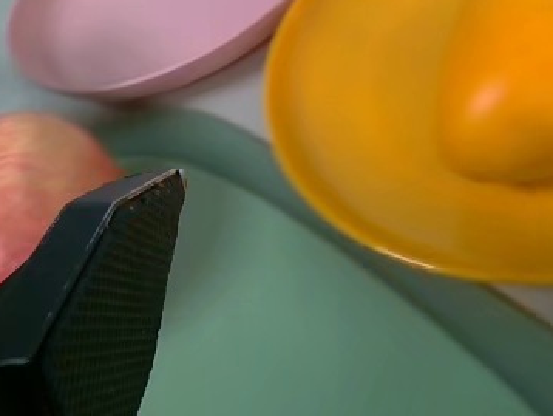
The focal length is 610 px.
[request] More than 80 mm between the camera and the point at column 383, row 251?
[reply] Yes.
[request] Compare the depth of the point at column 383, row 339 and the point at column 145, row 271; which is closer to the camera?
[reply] The point at column 145, row 271.
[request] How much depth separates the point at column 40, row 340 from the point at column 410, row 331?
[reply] 123 mm.
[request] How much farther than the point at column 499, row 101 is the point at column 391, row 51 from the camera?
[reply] 77 mm.
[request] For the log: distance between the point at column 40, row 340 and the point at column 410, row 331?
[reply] 140 mm.
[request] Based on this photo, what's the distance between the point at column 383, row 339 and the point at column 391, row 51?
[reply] 117 mm.
